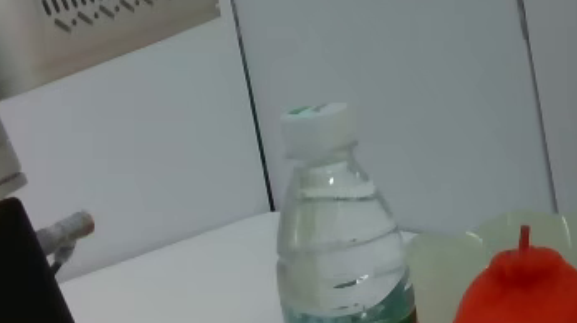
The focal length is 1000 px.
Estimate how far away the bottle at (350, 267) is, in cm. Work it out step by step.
Real size: about 5.7 cm
Edge pixels: (278, 281), (404, 258)
Apparent size = sqrt((404 - 278)^2 + (281 - 258)^2) = 128 px
Distance = focal length * real size / apparent size = 1000 * 5.7 / 128 = 44.5 cm
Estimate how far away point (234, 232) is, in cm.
97.0
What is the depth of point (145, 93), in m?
0.963
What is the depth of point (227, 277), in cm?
83.2
